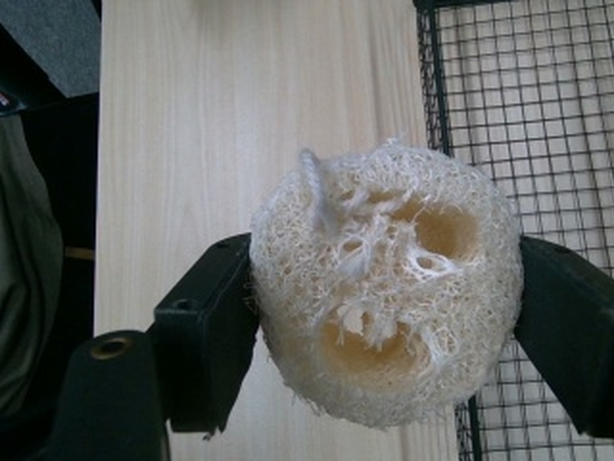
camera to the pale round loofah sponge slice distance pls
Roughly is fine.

0.07 m

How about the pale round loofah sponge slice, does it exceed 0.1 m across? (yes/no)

no

